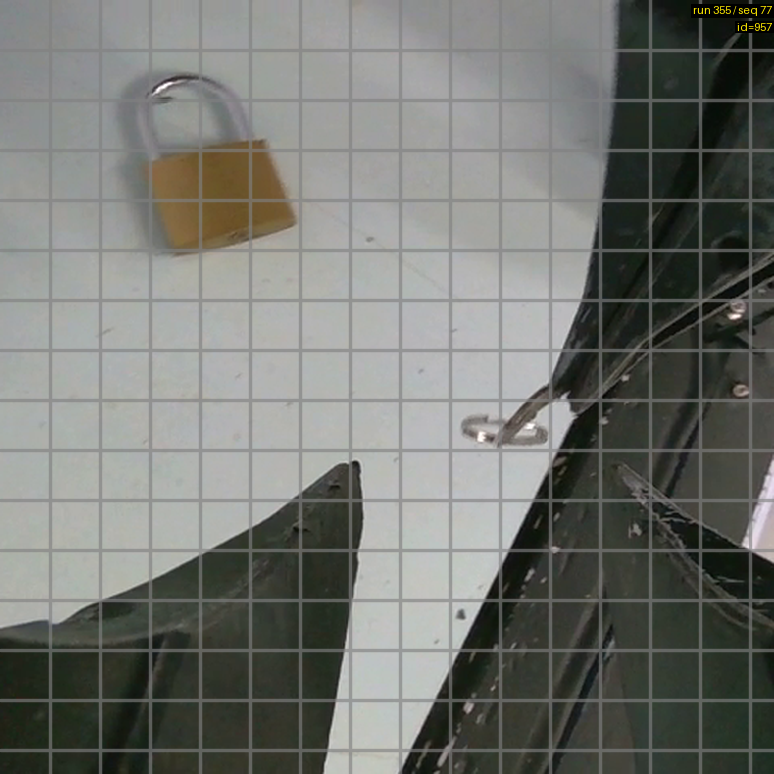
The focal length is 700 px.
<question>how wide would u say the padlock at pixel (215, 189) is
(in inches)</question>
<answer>2.5</answer>
